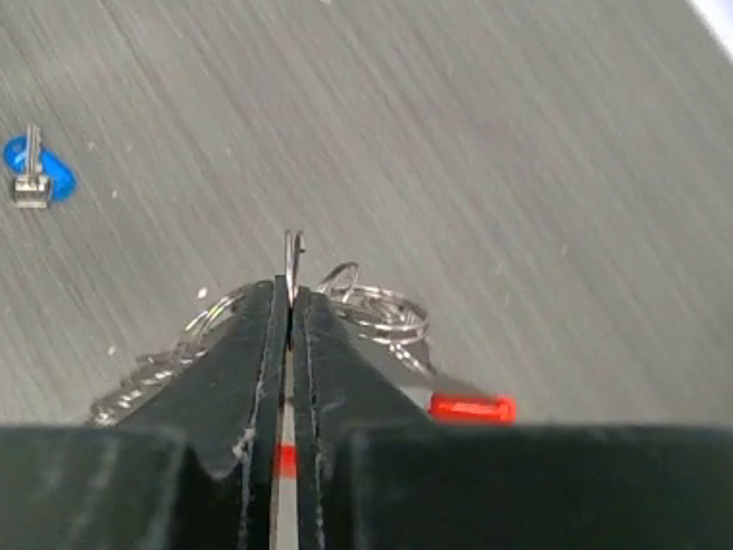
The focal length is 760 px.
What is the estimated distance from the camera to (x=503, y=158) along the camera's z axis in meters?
0.550

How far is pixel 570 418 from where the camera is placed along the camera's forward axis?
0.514 metres

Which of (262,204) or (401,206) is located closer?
(262,204)

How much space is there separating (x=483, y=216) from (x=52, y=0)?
1.057ft

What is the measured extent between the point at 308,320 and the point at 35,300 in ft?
1.115

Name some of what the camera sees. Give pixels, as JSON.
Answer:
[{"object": "keyring", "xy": [368, 314]}]

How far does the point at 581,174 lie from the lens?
572 mm

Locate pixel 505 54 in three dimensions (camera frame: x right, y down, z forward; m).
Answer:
(0.106, -0.169, 0.576)

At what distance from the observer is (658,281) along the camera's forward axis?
22.43 inches

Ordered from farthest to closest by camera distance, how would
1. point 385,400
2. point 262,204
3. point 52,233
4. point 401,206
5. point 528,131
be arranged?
1. point 528,131
2. point 401,206
3. point 262,204
4. point 52,233
5. point 385,400

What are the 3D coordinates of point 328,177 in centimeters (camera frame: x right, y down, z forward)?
(-2.6, -6.5, 49.6)

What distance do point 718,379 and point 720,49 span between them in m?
0.292

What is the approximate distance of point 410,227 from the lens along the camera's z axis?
1.667 feet

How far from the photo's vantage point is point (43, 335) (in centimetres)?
40.8

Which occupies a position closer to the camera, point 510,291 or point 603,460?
point 603,460

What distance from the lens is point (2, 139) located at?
0.426 m

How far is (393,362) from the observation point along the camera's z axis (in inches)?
18.82

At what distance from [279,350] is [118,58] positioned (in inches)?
15.96
